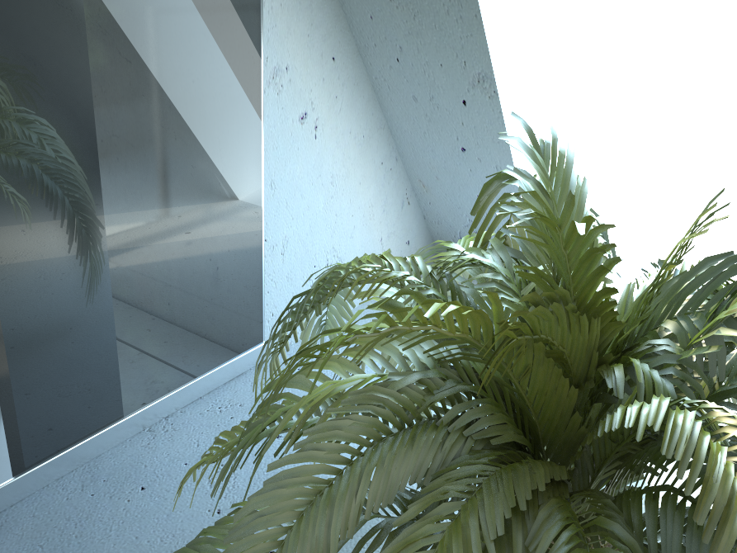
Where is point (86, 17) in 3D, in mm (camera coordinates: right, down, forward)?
(-526, -482, 1354)

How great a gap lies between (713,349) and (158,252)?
3.96ft

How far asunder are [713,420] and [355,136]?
1.60 metres

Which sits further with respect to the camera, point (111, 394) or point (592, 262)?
point (111, 394)

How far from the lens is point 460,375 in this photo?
3.09ft

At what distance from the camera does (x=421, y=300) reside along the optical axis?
0.77 meters

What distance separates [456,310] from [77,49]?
964mm

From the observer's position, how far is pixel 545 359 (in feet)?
2.81

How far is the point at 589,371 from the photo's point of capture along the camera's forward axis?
91 centimetres

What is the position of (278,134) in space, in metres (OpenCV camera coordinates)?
(-0.23, -0.37, 1.89)

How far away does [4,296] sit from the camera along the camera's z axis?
1.37 meters

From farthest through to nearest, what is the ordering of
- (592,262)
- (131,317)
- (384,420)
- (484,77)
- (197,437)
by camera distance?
1. (484,77)
2. (197,437)
3. (131,317)
4. (384,420)
5. (592,262)

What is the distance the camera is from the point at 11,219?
1.34 meters

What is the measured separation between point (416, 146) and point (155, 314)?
102 centimetres

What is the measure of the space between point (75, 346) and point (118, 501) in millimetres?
341

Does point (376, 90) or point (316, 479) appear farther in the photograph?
point (376, 90)

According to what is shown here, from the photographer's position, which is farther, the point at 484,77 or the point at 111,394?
the point at 484,77

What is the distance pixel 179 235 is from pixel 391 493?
40.4 inches

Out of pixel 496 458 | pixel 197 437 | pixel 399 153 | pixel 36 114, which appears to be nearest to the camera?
pixel 496 458

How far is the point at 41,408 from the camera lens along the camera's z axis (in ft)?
4.95

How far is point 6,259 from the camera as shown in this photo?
1.35 m

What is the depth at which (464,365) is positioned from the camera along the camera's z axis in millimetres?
946

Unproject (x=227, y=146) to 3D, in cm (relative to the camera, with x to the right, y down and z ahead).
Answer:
(-34, -31, 175)
